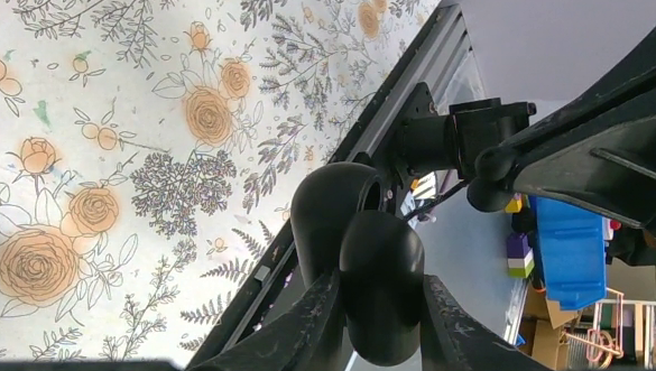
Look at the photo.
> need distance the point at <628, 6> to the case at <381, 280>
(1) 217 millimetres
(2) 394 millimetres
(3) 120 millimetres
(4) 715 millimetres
(4)
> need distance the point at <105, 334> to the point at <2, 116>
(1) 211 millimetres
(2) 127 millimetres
(2)
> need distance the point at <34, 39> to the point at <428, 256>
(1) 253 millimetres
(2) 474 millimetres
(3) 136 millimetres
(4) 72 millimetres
(2)
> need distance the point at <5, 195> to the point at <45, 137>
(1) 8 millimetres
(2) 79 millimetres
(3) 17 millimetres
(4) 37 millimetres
(4)
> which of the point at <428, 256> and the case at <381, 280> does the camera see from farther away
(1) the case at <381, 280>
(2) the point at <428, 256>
(2)
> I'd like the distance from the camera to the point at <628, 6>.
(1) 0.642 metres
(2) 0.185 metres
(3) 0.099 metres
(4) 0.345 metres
(1)
